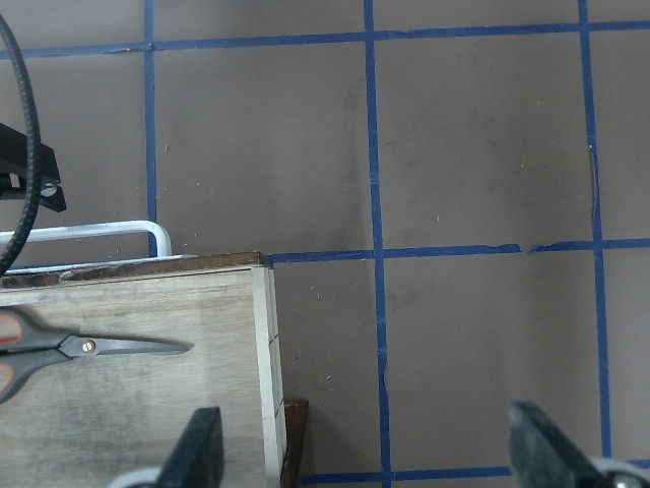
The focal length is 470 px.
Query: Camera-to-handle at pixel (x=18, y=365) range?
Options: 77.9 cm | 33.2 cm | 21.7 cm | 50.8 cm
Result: 33.2 cm
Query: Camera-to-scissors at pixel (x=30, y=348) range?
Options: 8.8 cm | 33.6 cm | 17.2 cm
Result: 33.6 cm
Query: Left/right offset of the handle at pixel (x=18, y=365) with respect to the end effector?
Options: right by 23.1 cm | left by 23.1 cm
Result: left by 23.1 cm
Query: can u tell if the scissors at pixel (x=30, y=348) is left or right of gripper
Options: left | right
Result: left
